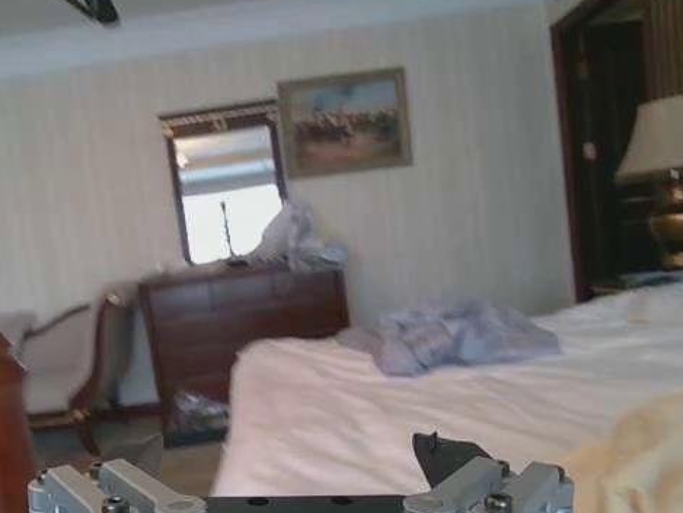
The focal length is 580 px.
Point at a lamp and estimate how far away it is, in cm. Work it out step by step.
Pixel: (677, 131)
Opposite edges: (657, 240), (680, 95)
Size in the image = sqrt((680 - 657)^2 + (240 - 95)^2) = 147 px
True size: about 59.4 cm
Distance = focal length * true size / size in the image = 580 * 59.4 / 147 = 234.4 cm
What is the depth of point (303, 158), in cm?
367.4
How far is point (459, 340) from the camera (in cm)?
122.6
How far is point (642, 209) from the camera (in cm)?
342.1
